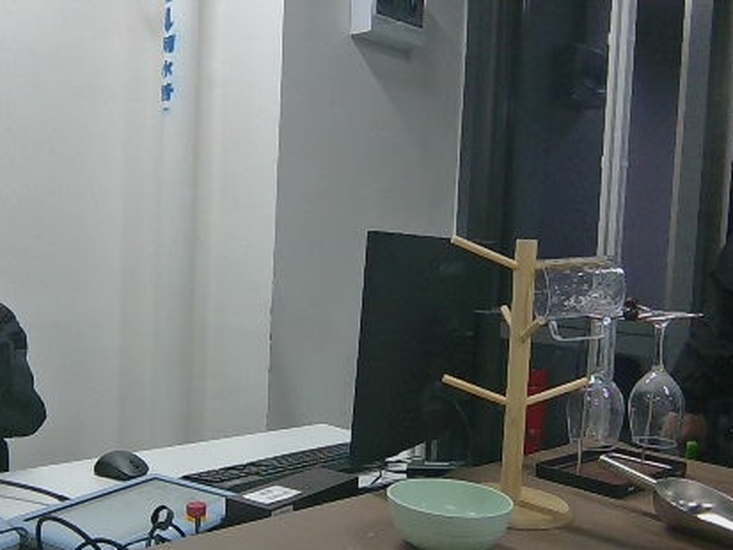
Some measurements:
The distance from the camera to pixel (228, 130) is 9.0 feet.
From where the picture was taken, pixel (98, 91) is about 9.3 feet away.
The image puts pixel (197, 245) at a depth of 9.3 feet.
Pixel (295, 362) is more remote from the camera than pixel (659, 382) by 4.8 feet.
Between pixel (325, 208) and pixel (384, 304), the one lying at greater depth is pixel (325, 208).
